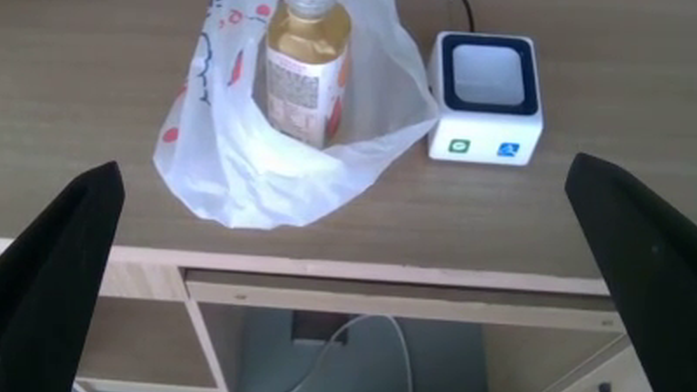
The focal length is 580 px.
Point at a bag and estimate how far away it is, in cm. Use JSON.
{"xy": [237, 164], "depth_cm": 44.2}
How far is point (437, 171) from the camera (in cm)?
53.9
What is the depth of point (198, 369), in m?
1.043
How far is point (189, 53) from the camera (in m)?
0.627
